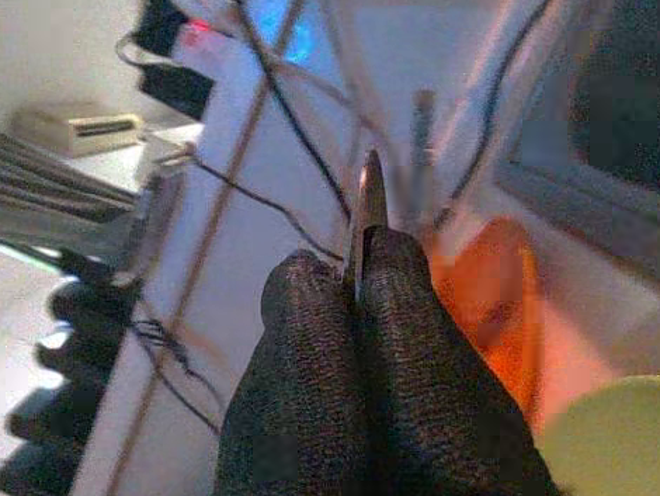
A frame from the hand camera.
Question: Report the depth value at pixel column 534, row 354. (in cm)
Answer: 26.1 centimeters.

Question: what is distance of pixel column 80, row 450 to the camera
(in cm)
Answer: 62.1 centimeters.

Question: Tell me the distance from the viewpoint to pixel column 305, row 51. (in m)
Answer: 0.464 meters.

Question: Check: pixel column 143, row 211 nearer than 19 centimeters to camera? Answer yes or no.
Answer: No.

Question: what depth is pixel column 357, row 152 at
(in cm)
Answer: 48.5 centimeters.

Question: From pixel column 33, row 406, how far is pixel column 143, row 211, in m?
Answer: 0.348 meters.

